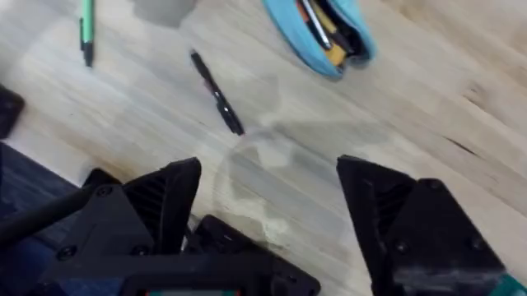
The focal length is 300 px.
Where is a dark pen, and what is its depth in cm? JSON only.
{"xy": [226, 110], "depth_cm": 41.7}
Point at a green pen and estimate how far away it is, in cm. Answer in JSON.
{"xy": [86, 20], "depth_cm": 40.3}
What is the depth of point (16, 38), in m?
0.413
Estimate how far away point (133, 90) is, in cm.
42.1
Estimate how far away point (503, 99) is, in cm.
41.9
